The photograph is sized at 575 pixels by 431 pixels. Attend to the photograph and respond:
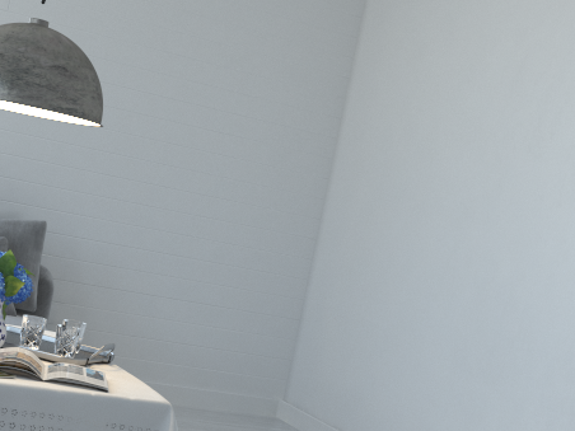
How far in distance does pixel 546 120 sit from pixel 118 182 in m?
2.86

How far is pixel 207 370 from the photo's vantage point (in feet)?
25.8

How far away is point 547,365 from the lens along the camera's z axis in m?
5.73

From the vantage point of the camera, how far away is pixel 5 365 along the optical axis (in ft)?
11.8

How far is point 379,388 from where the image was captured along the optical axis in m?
7.04

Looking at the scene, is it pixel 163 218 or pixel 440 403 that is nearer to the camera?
pixel 440 403

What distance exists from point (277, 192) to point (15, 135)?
1906 mm

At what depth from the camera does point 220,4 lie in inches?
303

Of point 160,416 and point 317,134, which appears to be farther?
point 317,134

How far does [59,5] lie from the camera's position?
7.20 m

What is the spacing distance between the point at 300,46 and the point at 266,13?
0.35m

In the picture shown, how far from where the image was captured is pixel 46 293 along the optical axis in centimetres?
688

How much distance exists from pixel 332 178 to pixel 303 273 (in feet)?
2.35

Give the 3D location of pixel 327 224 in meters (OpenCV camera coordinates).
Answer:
(0.28, 0.06, 8.03)

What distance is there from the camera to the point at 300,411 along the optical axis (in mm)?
7821

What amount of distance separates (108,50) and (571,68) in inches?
118

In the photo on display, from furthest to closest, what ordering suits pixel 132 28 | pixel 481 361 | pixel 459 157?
pixel 132 28
pixel 459 157
pixel 481 361

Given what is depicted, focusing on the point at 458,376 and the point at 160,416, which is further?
the point at 458,376

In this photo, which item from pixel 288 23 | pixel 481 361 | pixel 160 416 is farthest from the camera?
pixel 288 23

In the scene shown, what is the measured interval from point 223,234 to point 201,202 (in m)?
0.28

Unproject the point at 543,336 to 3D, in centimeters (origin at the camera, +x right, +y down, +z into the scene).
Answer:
(129, 61, 579)

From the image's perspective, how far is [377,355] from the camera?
7135 mm

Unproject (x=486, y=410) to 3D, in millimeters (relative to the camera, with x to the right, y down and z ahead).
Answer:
(1055, 1036, 6081)
